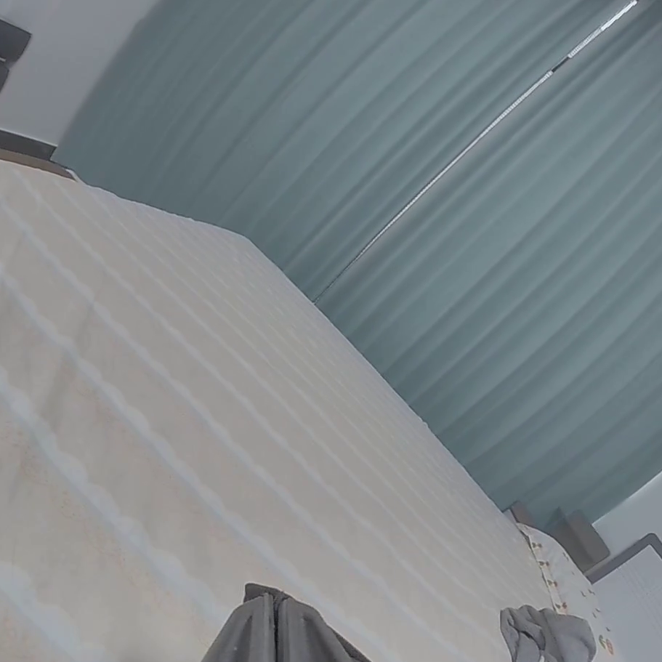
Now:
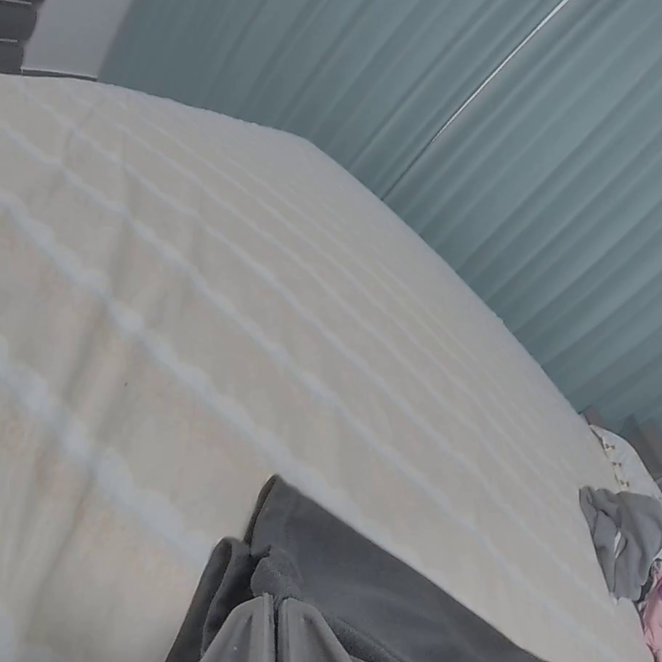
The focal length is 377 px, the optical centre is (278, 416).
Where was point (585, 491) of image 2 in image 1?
[506, 612]
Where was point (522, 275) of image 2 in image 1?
[448, 377]
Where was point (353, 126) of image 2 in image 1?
[292, 227]
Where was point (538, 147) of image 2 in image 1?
[468, 255]
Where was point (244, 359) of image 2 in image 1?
[83, 546]
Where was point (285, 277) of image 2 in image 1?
[165, 422]
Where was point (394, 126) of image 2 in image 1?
[331, 230]
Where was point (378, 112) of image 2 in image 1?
[318, 215]
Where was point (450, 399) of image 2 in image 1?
[352, 546]
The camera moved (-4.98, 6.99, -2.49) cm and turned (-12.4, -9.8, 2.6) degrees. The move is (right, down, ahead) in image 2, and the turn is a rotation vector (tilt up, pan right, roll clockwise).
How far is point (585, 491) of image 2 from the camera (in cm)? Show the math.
In image 1: (506, 612)
Lens distortion: too large to triangulate
Depth by eye ≈ 56.5 cm
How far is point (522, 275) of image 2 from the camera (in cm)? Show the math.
In image 1: (448, 377)
Lens distortion: too large to triangulate
Depth by eye ≈ 130.3 cm
